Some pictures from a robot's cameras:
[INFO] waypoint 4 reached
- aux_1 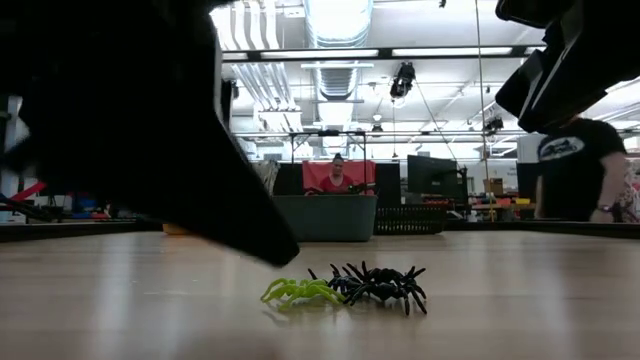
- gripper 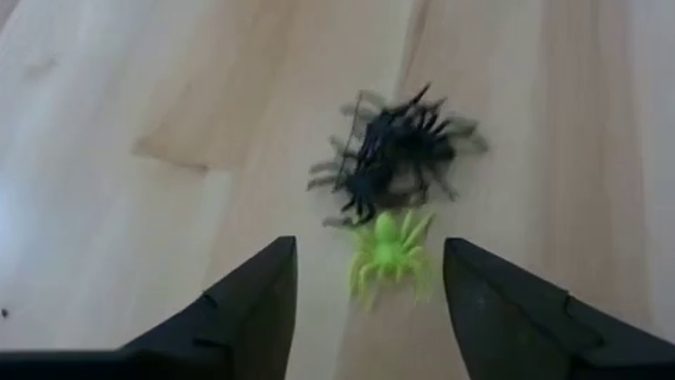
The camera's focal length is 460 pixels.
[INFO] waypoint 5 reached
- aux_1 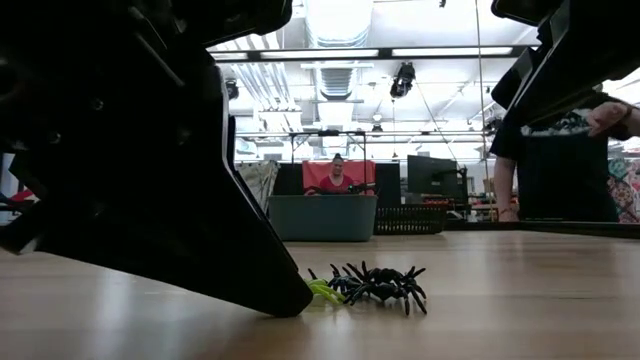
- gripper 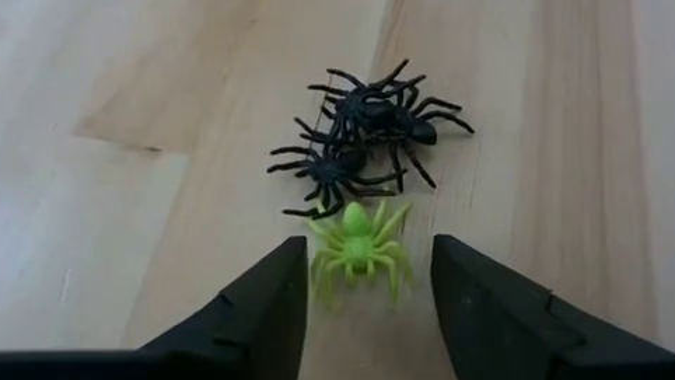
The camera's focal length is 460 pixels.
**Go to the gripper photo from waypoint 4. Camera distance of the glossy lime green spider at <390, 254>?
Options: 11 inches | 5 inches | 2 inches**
5 inches

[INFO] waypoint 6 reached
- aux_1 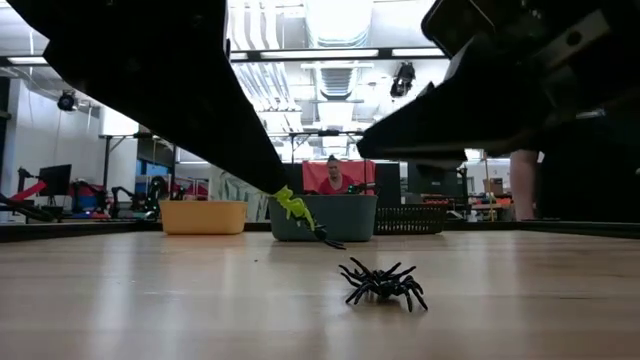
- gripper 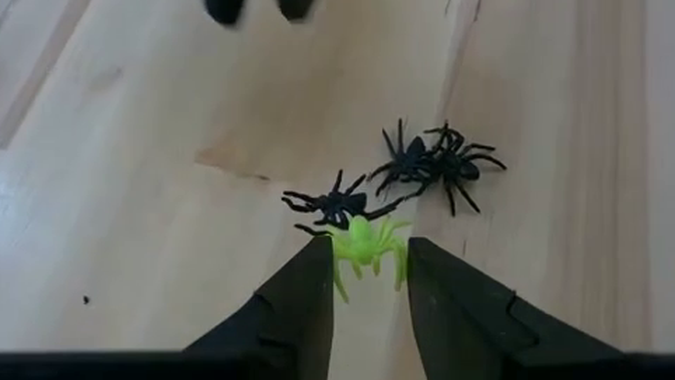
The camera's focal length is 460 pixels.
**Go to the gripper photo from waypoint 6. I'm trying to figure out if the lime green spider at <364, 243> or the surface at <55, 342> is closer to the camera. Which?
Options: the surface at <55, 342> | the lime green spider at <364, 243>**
the lime green spider at <364, 243>

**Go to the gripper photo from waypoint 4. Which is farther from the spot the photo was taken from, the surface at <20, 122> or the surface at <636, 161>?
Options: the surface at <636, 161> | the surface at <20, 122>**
the surface at <20, 122>

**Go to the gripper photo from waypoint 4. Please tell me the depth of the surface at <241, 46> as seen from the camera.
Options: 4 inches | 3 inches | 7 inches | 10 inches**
7 inches

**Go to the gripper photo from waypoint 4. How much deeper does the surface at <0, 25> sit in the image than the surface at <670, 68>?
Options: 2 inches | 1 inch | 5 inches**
2 inches

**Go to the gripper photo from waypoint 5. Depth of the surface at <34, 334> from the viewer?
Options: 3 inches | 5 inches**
5 inches

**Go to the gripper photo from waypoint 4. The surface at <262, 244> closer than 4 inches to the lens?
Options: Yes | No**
No

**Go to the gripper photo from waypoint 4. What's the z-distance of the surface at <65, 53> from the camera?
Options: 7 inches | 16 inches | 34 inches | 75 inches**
7 inches

